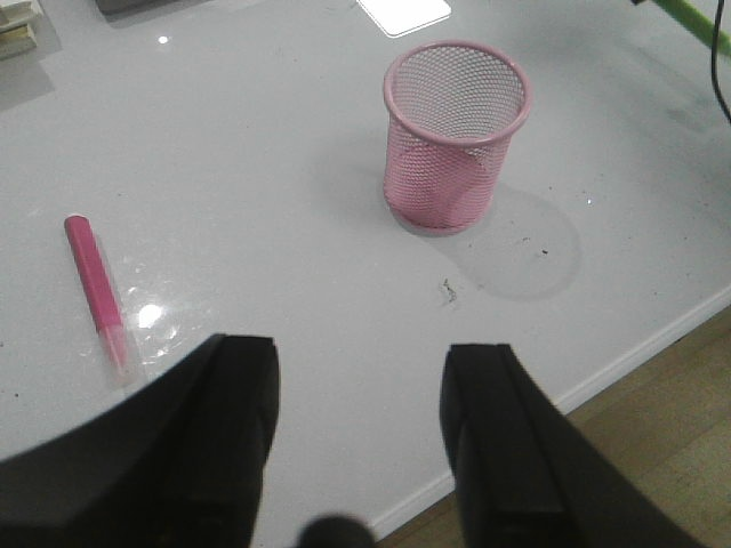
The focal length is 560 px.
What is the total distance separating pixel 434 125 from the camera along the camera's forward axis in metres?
0.40

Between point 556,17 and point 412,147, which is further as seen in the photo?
point 556,17

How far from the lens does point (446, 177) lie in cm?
35.2

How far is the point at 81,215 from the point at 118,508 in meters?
0.39

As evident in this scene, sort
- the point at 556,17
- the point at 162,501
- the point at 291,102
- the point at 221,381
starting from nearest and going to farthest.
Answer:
the point at 162,501, the point at 221,381, the point at 291,102, the point at 556,17

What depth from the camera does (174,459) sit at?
0.08 meters

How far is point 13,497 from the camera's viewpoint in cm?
6.3

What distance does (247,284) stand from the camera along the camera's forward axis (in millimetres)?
383

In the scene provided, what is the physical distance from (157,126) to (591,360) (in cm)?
37.1

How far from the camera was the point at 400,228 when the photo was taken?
0.41 metres

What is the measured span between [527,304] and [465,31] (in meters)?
0.28

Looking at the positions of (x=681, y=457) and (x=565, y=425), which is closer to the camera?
(x=565, y=425)

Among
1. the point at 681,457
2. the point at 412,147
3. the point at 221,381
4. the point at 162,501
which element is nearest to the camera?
the point at 162,501

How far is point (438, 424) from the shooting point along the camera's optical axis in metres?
0.33

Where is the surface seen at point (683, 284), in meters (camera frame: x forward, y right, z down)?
(0.384, 0.215, 0.025)

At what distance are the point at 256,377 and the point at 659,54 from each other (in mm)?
527

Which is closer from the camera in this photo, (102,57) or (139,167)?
(139,167)

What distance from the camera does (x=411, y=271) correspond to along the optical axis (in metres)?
0.39

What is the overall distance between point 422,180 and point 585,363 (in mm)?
155

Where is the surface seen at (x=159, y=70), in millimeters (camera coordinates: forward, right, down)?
(494, -181, -156)

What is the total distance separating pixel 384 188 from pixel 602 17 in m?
0.29

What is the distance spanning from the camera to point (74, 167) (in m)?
0.44

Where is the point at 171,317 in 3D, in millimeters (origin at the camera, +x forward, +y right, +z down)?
(369, -128, 46)
